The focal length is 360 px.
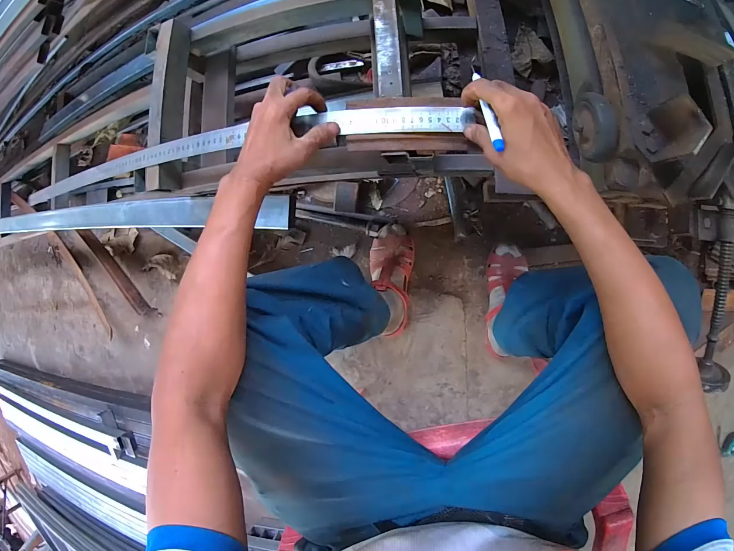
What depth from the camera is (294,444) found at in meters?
0.357

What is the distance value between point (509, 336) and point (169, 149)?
2.166 feet

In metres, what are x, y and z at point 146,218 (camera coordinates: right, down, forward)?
(-0.472, -0.130, 0.662)

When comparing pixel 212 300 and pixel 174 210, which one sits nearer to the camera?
pixel 212 300

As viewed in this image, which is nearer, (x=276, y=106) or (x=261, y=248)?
(x=276, y=106)

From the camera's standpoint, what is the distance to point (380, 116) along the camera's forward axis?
382 mm

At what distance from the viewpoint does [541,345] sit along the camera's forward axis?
0.519m

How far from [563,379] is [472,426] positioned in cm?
21.5

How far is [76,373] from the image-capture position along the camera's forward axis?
1147 millimetres

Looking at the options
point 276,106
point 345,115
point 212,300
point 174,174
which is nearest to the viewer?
point 212,300

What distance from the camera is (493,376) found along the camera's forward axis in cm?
77.8

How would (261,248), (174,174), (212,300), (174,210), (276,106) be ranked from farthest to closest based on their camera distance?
(261,248) > (174,210) > (174,174) > (276,106) > (212,300)

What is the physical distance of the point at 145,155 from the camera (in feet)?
1.528

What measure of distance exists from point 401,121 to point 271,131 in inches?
5.67

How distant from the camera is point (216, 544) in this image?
186mm

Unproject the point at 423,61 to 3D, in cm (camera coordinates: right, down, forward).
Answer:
(12.9, -48.6, 70.3)

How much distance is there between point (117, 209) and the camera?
66.4cm

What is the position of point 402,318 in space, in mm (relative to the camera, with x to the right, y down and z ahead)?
(73, 88, 739)

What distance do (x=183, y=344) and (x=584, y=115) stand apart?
21.03 inches

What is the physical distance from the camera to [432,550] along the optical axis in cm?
23.2

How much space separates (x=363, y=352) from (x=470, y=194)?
0.434 metres

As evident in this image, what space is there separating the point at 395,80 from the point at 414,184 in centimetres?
39.5

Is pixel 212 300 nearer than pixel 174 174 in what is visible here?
Yes
